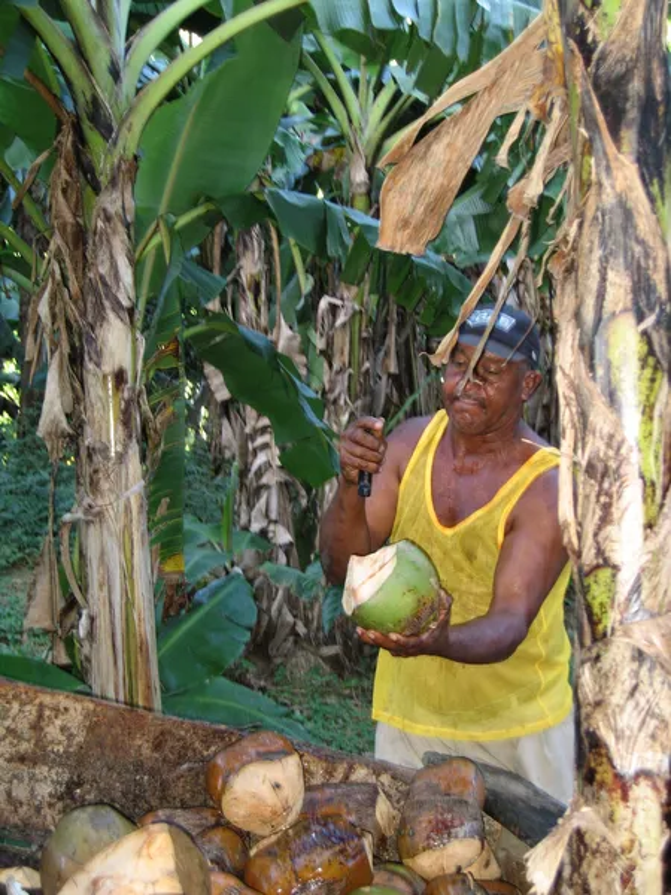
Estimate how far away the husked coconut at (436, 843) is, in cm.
145.1
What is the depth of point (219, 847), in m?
1.47
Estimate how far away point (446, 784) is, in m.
1.52
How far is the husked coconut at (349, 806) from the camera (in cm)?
155.1
